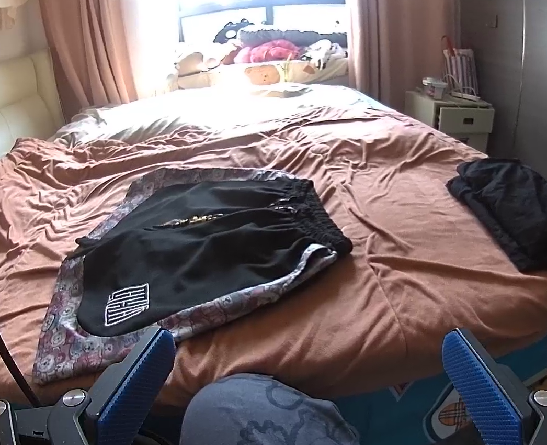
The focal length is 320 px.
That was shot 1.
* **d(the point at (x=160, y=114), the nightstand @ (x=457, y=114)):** 1.49 meters
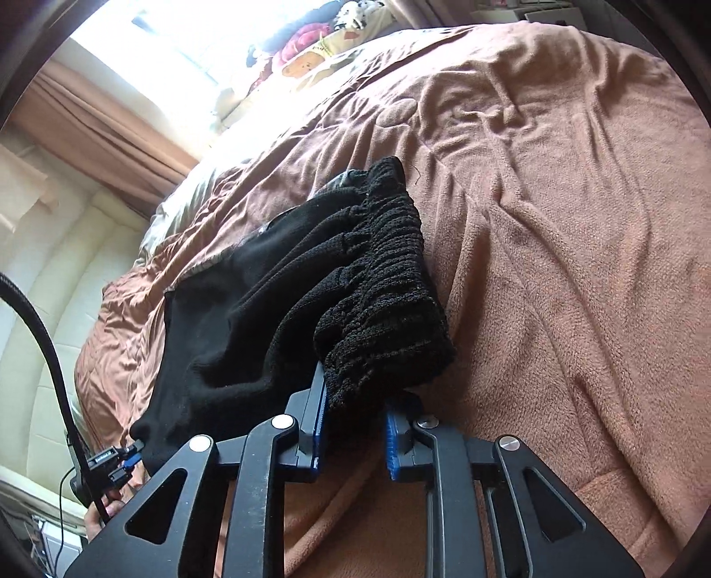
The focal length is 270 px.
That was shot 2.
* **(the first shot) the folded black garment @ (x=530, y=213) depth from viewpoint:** 0.44 meters
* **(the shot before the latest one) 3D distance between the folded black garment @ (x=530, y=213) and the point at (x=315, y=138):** 0.69 meters
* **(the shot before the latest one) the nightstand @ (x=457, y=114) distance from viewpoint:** 1.52 meters
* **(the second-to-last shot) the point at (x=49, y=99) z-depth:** 1.60 meters
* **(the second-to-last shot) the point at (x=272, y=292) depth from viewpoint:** 0.42 meters
